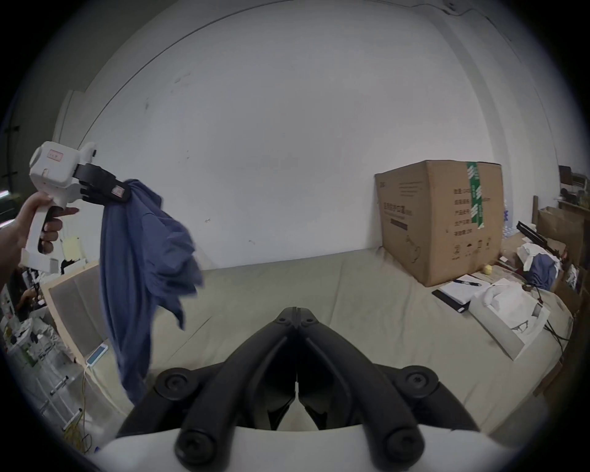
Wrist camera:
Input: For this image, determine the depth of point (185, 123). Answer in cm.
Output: About 108.4 cm.
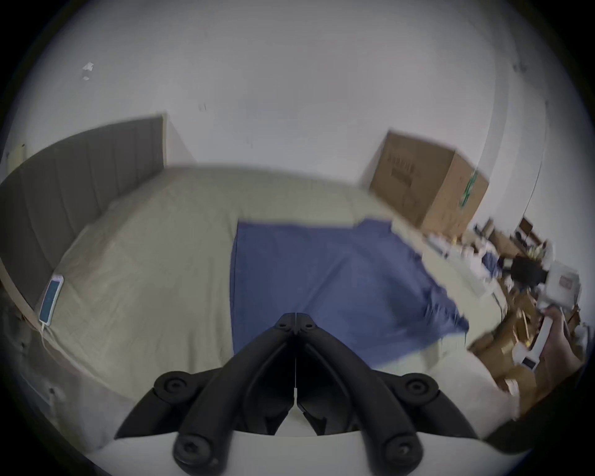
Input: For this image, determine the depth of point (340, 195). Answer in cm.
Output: About 93.3 cm.
